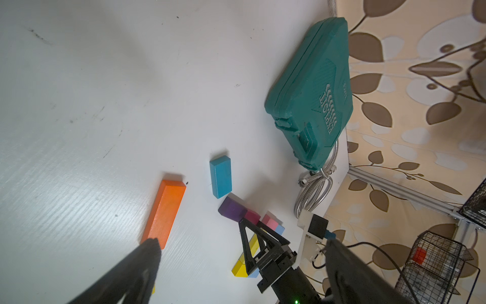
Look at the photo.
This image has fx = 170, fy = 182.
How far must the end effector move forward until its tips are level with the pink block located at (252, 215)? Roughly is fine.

Around 19 cm to go.

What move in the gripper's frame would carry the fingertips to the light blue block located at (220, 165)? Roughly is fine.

In the gripper's own frame, the offset from the fingertips to the light blue block located at (220, 165) is 3 cm left, 4 cm down and 15 cm forward.

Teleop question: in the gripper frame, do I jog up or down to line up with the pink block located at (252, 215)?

In the tool frame, pointing straight at the pink block located at (252, 215) requires the gripper to move down.

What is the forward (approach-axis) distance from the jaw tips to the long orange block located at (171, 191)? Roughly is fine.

That'd be 11 cm.

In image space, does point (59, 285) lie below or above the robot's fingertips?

In the photo, point (59, 285) is below the robot's fingertips.

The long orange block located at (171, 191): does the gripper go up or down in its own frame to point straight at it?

In the tool frame, pointing straight at the long orange block located at (171, 191) requires the gripper to move down.

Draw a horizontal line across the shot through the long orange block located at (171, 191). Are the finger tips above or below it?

The finger tips appear below the long orange block located at (171, 191) in the shot.

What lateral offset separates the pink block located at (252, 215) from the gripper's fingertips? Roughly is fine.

Roughly 2 cm right for the pink block located at (252, 215).

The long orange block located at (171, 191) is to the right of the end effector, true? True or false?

False.

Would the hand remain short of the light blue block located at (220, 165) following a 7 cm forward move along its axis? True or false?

True.

